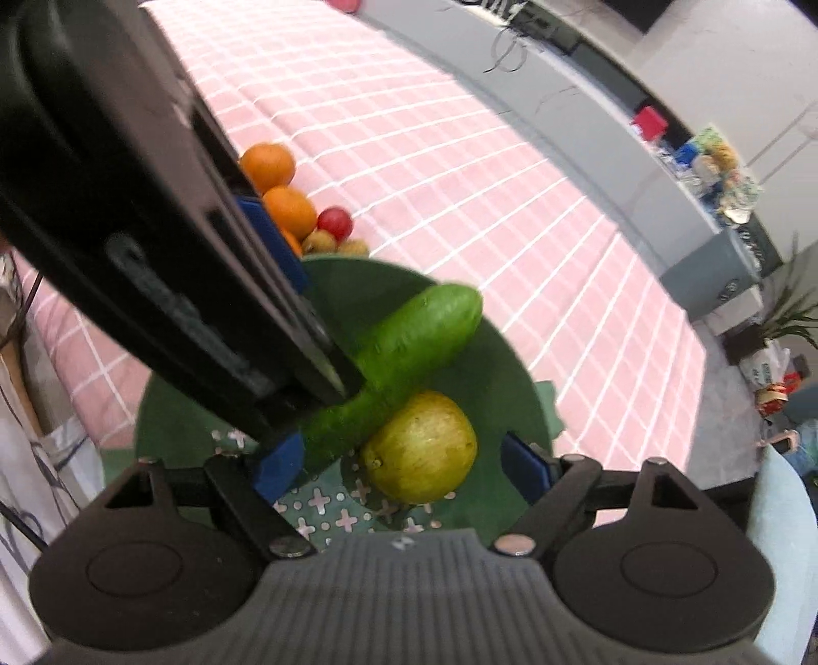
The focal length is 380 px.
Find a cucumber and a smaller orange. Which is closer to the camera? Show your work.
Cucumber: at (424, 335), depth ≈ 17.4 cm
Smaller orange: at (288, 206), depth ≈ 24.5 cm
Compare the depths: 17.4 < 24.5
Closer to the camera: cucumber
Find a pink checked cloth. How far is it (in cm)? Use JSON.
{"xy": [447, 195], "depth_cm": 36.2}
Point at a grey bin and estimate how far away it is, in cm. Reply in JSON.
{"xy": [720, 271], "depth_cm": 99.2}
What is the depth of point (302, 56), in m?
0.402
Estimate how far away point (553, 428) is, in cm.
19.5
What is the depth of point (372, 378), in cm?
17.4
